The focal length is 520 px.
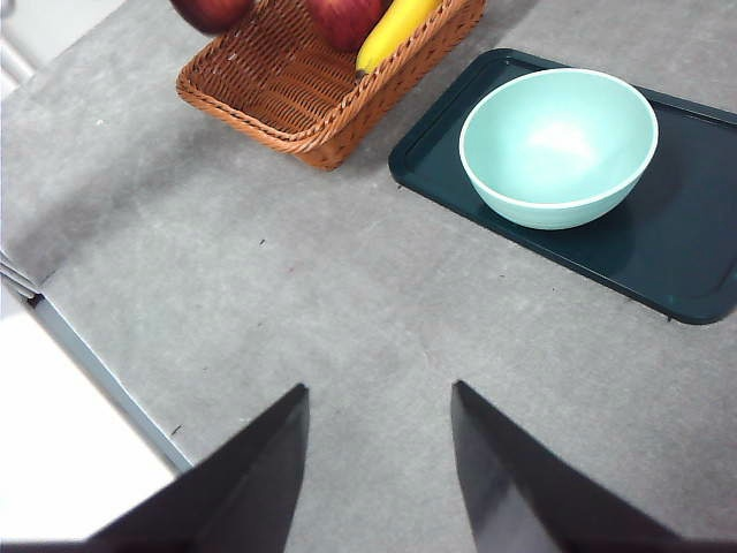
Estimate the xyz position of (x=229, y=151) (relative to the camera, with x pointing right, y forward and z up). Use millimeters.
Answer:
(-142, 498, 118)

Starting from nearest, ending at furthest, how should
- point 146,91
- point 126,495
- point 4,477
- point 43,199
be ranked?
point 126,495 → point 4,477 → point 43,199 → point 146,91

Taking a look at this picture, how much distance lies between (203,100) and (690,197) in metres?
0.385

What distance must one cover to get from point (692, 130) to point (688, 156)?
24mm

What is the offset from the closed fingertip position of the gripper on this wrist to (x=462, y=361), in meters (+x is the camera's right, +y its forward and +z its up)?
(0.053, 0.210, -0.026)

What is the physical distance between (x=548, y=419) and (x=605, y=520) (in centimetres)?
24.9

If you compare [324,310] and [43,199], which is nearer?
[324,310]

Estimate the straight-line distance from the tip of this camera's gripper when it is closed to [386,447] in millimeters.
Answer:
209

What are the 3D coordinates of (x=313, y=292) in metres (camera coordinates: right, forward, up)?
(-0.048, 0.389, -0.013)

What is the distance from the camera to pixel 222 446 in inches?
3.62

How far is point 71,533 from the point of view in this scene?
34.2 centimetres

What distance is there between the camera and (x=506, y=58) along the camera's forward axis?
459 millimetres

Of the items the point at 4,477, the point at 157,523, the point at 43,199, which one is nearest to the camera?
the point at 157,523

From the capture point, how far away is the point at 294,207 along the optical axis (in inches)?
17.32

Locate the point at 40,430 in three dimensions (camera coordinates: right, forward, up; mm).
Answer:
(-253, 390, -117)

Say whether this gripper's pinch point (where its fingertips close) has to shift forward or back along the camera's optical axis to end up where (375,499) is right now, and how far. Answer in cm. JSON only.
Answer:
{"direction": "forward", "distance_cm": 18.1}

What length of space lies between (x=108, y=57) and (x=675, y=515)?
0.736 meters

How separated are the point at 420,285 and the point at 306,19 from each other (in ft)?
1.079

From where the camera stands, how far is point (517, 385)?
317 millimetres

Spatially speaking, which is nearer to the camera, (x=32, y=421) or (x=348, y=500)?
(x=348, y=500)

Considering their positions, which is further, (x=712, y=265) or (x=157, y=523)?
(x=712, y=265)

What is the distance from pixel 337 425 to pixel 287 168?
24.1 cm

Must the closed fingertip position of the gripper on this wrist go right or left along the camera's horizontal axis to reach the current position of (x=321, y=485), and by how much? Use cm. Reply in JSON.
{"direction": "left", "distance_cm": 3.5}

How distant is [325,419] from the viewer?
33.6cm

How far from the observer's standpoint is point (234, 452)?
0.089 meters

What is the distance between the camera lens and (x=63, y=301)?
0.452 m

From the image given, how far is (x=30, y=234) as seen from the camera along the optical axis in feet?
1.677
